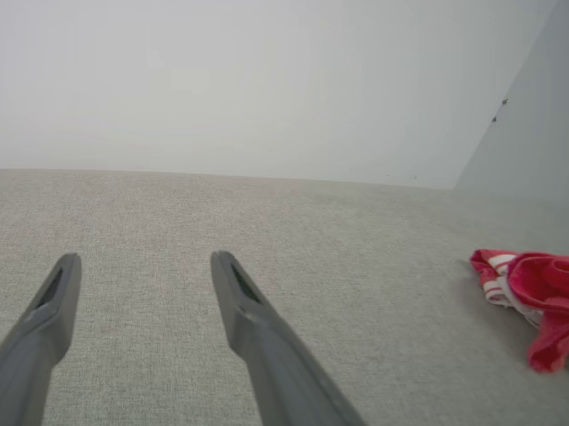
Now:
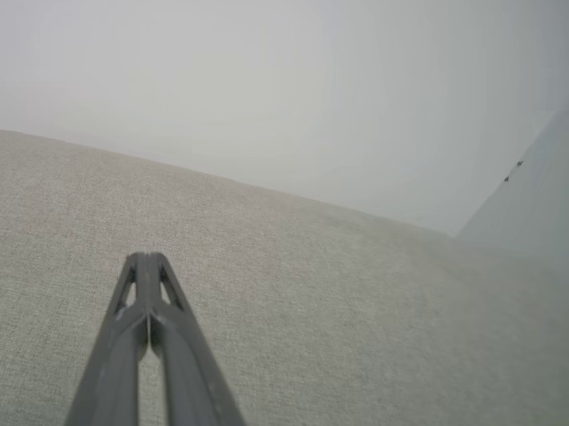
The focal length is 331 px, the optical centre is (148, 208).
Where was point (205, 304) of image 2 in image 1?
[206, 311]
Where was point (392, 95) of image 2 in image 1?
[362, 60]
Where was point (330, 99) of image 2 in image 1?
[302, 76]
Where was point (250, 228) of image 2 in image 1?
[241, 223]
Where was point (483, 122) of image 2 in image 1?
[460, 69]
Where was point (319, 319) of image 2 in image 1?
[324, 305]
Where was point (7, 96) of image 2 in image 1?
out of view
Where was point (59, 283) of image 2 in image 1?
hidden
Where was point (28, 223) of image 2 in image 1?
[19, 262]
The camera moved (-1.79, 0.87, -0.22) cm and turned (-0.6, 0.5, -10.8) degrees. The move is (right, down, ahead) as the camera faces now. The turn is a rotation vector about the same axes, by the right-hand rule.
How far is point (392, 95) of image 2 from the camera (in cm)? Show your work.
Same point in image 1: (362, 60)
Lens distortion: small
Corrected for the turn = (362, 60) rotated by (0.6, -0.5, 10.8) degrees = (383, 99)
Parallax in x = 383 − 392 = -9 px, too small to triangulate
Depth by eye ≈ 57.3 cm
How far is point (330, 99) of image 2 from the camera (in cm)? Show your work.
Same point in image 1: (302, 76)
Lens distortion: small
Corrected for the turn = (302, 76) rotated by (0.6, -0.5, 10.8) degrees = (321, 104)
Parallax in x = 321 − 330 = -9 px, too small to triangulate
Depth by eye ≈ 58.5 cm
